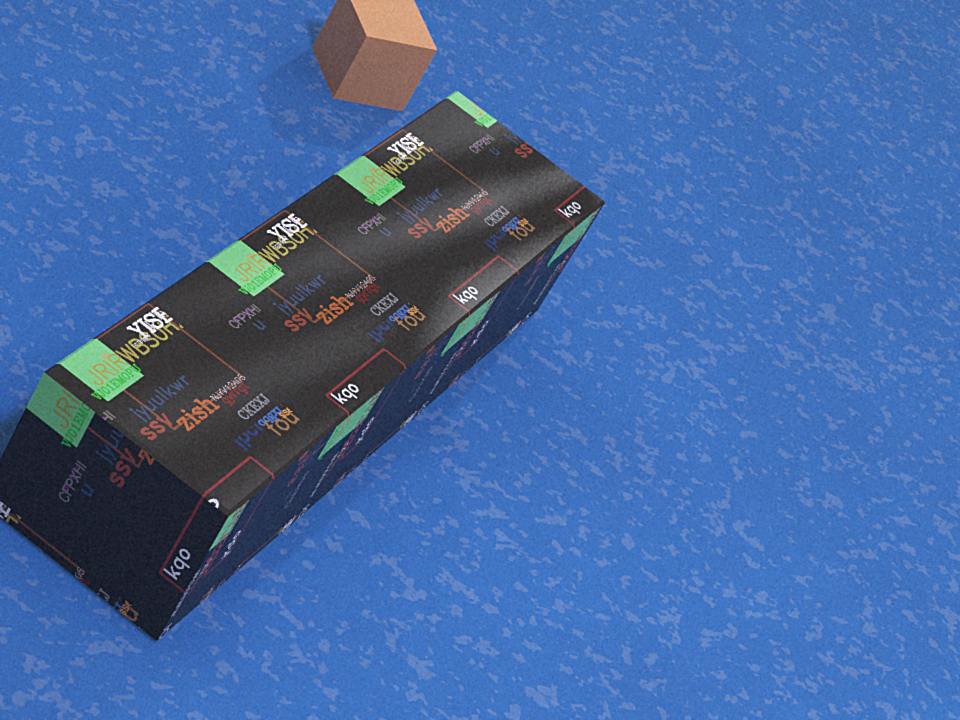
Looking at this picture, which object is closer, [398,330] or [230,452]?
[230,452]

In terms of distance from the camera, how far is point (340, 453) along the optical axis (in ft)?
2.18

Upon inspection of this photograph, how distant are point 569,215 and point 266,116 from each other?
3.89 inches

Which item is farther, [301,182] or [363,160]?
[301,182]

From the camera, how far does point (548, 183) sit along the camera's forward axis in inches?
29.66

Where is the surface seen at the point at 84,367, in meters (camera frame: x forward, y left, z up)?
(0.613, 0.084, -0.002)

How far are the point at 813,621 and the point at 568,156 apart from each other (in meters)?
0.18

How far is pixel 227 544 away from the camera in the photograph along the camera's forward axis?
0.62 m

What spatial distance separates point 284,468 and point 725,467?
18.5 cm

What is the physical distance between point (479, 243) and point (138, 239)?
0.09 m

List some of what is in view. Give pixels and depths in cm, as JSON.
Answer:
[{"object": "box", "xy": [286, 361], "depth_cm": 64.7}]

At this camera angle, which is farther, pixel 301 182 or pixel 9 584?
pixel 301 182

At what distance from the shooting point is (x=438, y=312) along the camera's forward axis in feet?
2.26

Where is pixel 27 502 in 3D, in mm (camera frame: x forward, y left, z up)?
(624, 97, -31)

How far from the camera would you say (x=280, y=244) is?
2.227 ft

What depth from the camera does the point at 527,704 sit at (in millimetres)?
664

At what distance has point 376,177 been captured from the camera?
2.357 feet

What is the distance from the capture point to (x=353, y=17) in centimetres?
81.1
